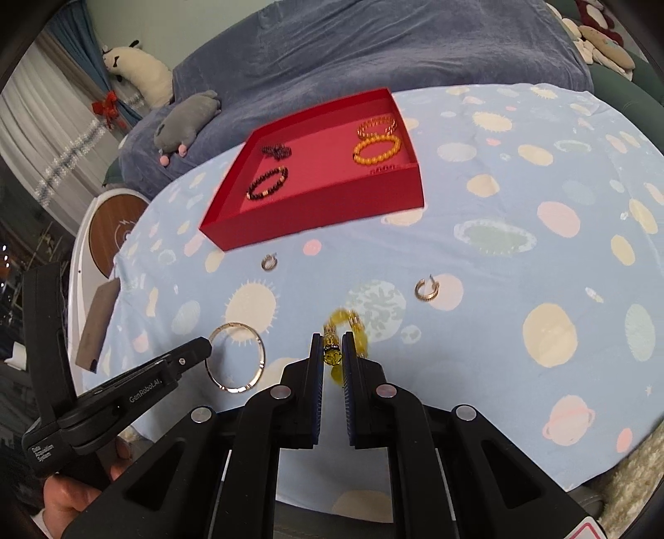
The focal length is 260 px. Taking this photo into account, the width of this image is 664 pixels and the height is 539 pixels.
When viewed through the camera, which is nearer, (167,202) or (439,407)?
(439,407)

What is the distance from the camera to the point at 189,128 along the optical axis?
0.920m

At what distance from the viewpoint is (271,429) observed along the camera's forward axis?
59 millimetres

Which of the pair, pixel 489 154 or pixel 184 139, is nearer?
pixel 489 154

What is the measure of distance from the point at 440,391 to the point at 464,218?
0.477 ft

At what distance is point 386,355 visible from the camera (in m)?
0.170

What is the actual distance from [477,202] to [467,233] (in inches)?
1.60

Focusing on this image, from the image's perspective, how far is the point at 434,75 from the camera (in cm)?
61.3

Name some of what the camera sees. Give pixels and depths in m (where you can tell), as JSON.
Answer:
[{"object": "blue planet-print sheet", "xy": [519, 257], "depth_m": 0.164}, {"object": "orange bead bracelet", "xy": [376, 150]}, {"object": "dark bead bracelet", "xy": [267, 186]}, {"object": "yellow bead bracelet", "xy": [346, 327]}]

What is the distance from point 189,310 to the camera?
27.1 centimetres

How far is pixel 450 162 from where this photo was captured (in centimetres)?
24.4

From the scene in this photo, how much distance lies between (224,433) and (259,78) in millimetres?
1465

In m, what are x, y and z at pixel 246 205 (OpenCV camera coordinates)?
(-0.122, -0.103, 0.337)

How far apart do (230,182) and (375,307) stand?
0.879ft

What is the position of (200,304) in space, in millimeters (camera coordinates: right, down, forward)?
(-154, 29, 269)

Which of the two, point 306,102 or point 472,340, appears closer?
point 472,340

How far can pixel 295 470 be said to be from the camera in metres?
0.144

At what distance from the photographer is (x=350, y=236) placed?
9.33 inches
